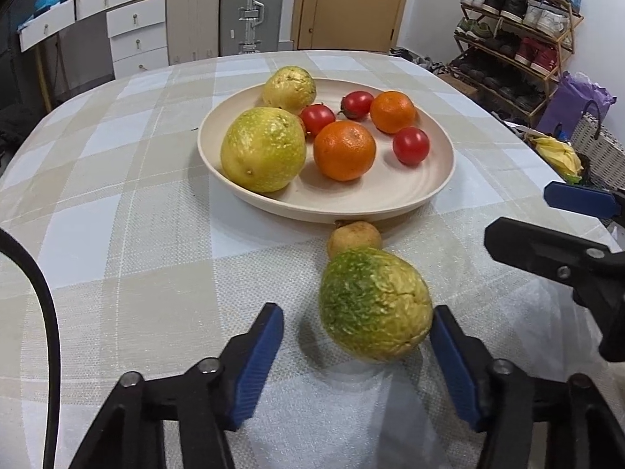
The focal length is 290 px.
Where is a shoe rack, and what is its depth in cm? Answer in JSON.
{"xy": [565, 43], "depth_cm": 89.8}
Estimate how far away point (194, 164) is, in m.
0.194
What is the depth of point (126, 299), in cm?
11.7
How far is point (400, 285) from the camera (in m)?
0.104
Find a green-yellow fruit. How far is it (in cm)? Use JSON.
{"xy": [375, 300], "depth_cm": 10.0}
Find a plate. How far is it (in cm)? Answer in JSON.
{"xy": [390, 189], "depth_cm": 20.3}
